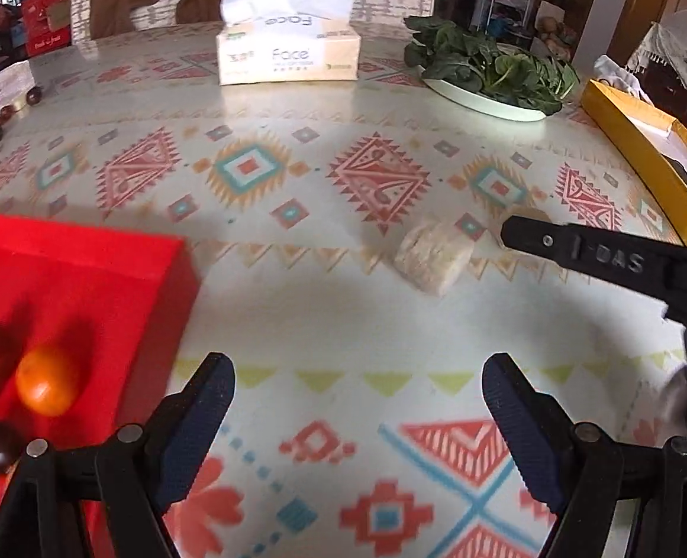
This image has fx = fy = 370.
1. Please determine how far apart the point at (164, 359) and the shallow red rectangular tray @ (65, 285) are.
~9.2 cm
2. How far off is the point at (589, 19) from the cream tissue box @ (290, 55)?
~317.8 cm
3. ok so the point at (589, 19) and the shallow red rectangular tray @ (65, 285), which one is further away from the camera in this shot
the point at (589, 19)
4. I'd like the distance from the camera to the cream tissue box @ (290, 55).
~29.6 cm
